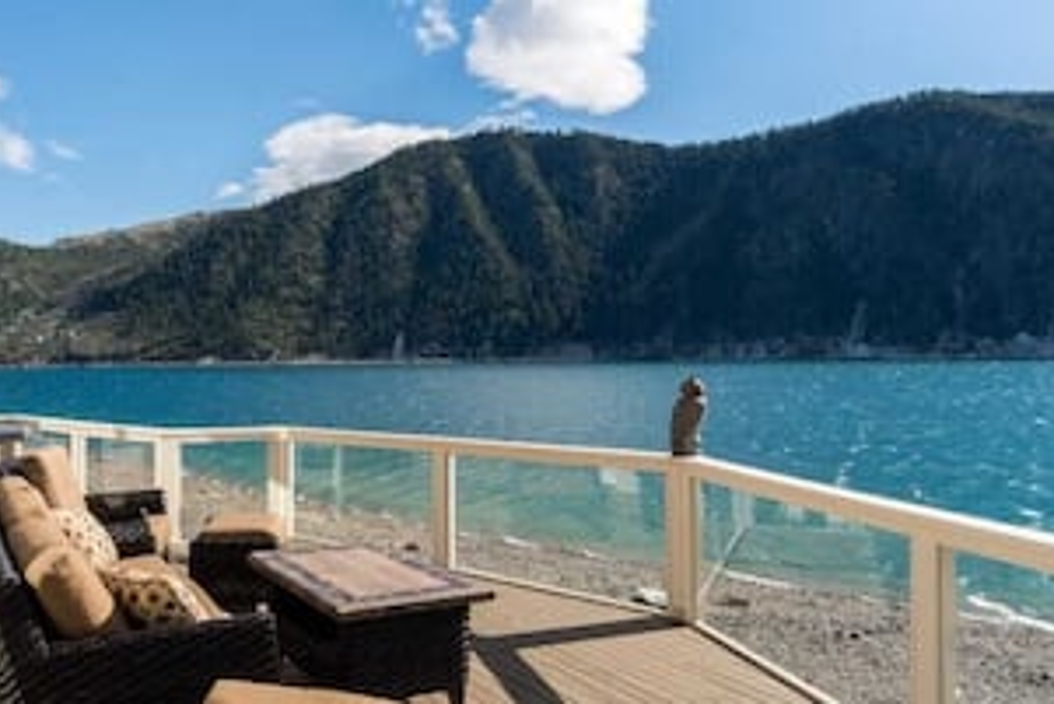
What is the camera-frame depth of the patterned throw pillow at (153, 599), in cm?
334.2
